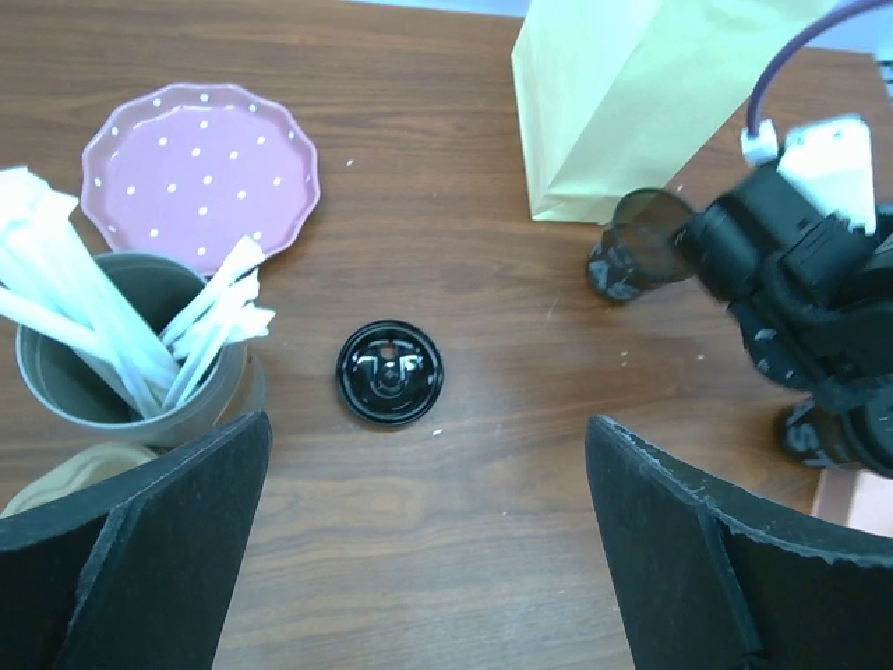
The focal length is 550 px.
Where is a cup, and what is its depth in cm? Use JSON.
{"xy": [634, 272], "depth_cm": 45.4}
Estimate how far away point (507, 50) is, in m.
0.613
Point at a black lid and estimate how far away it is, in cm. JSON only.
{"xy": [388, 373], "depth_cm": 46.7}
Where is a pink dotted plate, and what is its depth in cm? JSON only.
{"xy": [197, 166], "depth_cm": 49.0}
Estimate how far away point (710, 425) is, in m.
0.521
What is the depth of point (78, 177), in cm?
47.7
